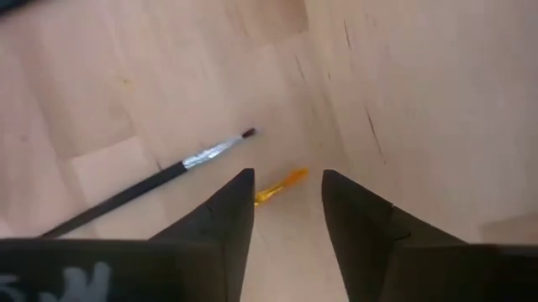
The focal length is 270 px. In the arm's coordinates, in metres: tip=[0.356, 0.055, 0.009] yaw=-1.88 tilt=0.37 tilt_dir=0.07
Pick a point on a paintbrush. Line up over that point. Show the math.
Paintbrush: pixel (160, 179)
Going straight down, the gripper lands at: (295, 192)
Error right in the picture ≈ -0.064 m
Error up in the picture ≈ 0.005 m
Picture right, in the arm's axes = (cos(yaw), sin(yaw)) = (cos(-1.88), sin(-1.88)) = (-0.304, -0.953)
Picture up, in the arm's axes = (-sin(yaw), cos(yaw)) = (0.953, -0.304)
Move = error right * picture right + error up * picture up = -0.064 * (-0.304, -0.953) + 0.005 * (0.953, -0.304) = (0.024, 0.059) m
Goal = tip + move = (0.356, 0.055) + (0.024, 0.059) = (0.380, 0.114) m
Distance to move = sqrt(0.024^2 + 0.059^2) = 0.064 m
Already lined up (within 0.02 m)? 0.064 >= 0.02, so no
